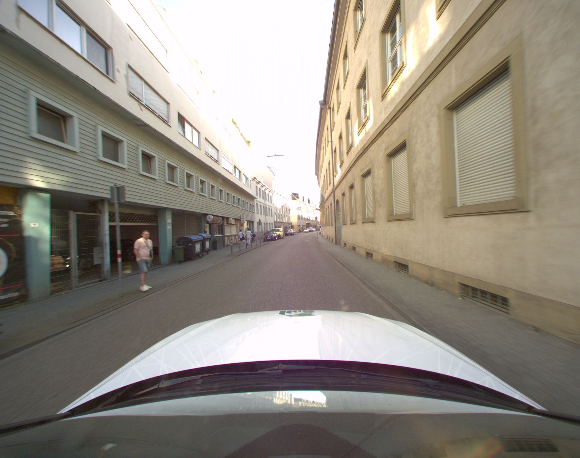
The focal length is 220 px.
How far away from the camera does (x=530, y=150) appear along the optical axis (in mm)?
2929

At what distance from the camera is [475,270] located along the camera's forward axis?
3.93 m

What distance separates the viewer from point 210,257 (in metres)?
13.2

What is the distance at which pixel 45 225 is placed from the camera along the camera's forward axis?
616 cm

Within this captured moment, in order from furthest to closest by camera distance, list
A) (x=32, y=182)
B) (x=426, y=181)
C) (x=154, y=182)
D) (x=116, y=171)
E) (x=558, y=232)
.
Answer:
(x=154, y=182) > (x=116, y=171) > (x=32, y=182) > (x=426, y=181) > (x=558, y=232)

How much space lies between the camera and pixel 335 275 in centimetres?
701

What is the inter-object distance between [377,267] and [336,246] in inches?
400

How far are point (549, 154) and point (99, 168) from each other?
11.3 metres

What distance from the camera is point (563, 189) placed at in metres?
2.59

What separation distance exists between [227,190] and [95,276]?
13681 mm

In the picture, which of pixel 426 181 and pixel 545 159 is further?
pixel 426 181

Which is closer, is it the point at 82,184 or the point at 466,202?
the point at 466,202

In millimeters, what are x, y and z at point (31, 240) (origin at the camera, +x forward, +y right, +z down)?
(5881, -7122, 336)

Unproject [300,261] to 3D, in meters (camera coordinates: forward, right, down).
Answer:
(9.99, 0.29, 1.56)

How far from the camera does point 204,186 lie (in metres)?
16.2

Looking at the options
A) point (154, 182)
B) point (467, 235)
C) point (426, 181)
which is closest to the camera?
point (467, 235)

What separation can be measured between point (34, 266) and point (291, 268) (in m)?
7.42

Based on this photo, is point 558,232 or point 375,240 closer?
point 558,232

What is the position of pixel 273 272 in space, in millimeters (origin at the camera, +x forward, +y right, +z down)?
(7735, -729, 1568)

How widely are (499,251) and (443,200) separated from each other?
152cm

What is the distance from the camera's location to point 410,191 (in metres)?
5.94

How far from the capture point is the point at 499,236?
343 centimetres

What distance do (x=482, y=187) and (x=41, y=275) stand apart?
35.5ft
